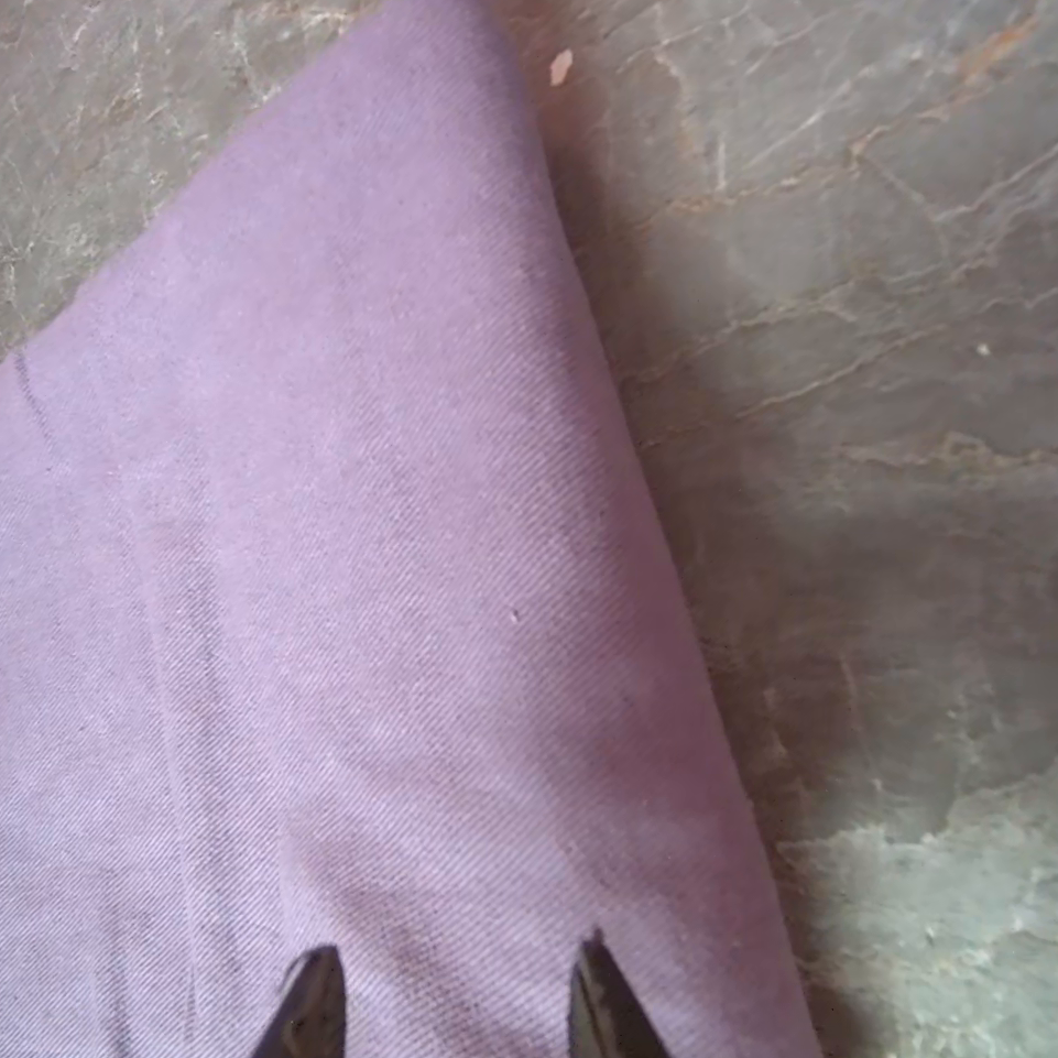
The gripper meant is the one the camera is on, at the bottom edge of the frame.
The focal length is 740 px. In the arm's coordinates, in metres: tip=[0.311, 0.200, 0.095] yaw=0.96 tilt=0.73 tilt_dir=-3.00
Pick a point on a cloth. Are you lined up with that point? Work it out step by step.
Cloth: at (242, 668)
Going straight down, the gripper lands at: (576, 892)
Error right in the picture ~ -0.082 m
Error up in the picture ~ 0.033 m
Picture right, in the arm's axes = (cos(yaw), sin(yaw)) = (cos(0.96), sin(0.96)) = (0.574, 0.819)
Picture up, in the arm's axes = (-sin(yaw), cos(yaw)) = (-0.819, 0.574)
Move = error right * picture right + error up * picture up = -0.082 * (0.574, 0.819) + 0.033 * (-0.819, 0.574) = (-0.074, -0.048) m
New position = tip + move = (0.311, 0.200) + (-0.074, -0.048) = (0.237, 0.152) m
Length of the move = sqrt((-0.074)**2 + (-0.048)**2) = 0.088 m
Lined up (within 0.02 m)? 0.088 >= 0.02, so no
